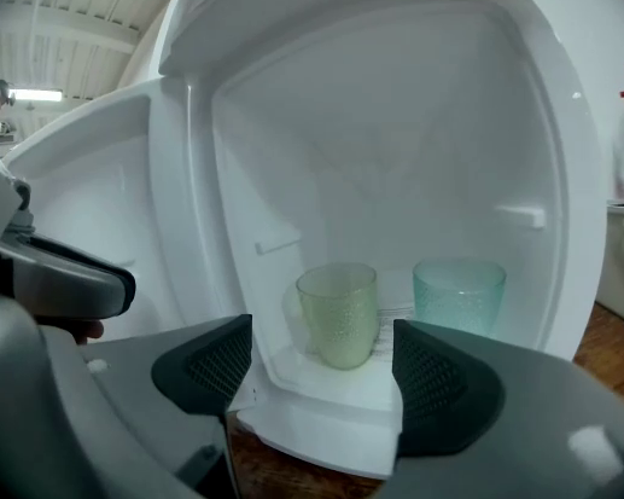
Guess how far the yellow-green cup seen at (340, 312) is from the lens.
It's roughly 14.5 centimeters from the lens.
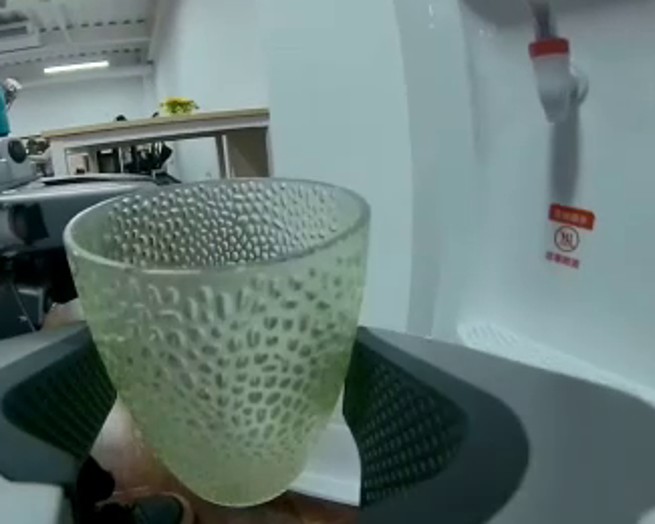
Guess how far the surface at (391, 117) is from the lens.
It's roughly 51.0 centimeters from the lens.
